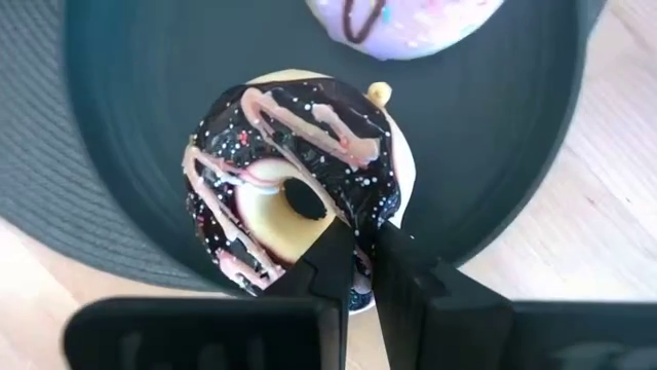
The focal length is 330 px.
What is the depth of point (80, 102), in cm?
14.2
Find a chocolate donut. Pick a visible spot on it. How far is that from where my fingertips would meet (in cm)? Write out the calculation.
Where the fingertips would meet: pixel (359, 243), depth ≈ 10.9 cm
Chocolate donut: pixel (293, 126), depth ≈ 9.1 cm
Ahead = object depth - fingertip depth = 9.1 - 10.9 = -1.8 cm
Right of the fingertips ≈ -2.0 cm
Down from the fingertips ≈ -3.5 cm
Total distance = √(ahead² + right² + down²) = √((-1.8)² + (-2.0)² + (-3.5)²) = 4.4 cm
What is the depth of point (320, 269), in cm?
6.9
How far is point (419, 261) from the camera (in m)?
0.073
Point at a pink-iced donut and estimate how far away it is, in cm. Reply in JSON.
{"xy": [393, 29], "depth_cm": 10.7}
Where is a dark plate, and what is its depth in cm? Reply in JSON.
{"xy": [160, 52], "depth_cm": 14.6}
